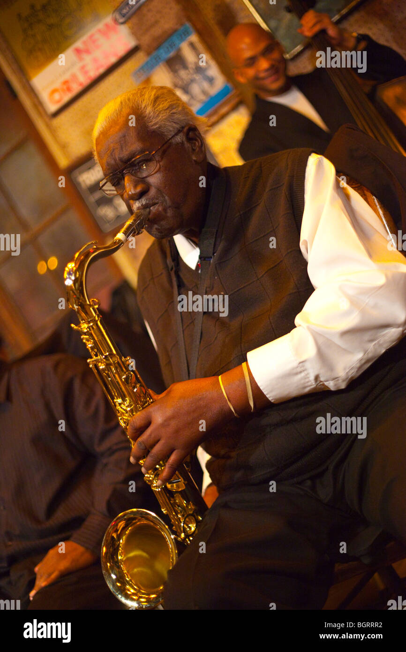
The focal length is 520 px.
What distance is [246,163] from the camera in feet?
6.50

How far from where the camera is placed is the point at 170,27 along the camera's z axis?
301 cm

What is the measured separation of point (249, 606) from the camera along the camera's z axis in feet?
4.65

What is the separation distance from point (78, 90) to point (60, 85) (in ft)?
0.57

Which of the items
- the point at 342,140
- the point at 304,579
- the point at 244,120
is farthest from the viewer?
the point at 244,120

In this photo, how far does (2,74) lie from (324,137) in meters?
2.58

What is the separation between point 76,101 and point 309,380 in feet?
9.45

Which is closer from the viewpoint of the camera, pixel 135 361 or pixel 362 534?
pixel 362 534

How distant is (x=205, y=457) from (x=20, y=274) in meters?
2.60

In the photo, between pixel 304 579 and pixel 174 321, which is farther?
pixel 174 321

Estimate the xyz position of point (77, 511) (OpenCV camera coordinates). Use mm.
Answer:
(-564, 830, 2320)

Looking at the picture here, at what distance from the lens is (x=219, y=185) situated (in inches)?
76.4

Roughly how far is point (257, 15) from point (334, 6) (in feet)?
1.34

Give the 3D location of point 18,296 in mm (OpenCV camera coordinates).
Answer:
(-1428, -227, 4020)

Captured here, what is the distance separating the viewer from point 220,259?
1893 millimetres

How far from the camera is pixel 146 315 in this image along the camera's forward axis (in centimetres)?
231

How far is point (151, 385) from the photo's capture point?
2.44 metres

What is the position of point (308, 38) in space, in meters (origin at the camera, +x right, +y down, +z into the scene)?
(0.50, -1.35, 2.44)

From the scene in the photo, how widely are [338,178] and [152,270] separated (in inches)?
37.1

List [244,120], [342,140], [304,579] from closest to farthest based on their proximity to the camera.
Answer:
[304,579]
[342,140]
[244,120]

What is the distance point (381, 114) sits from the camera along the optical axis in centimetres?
236

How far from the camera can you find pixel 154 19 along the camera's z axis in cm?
307
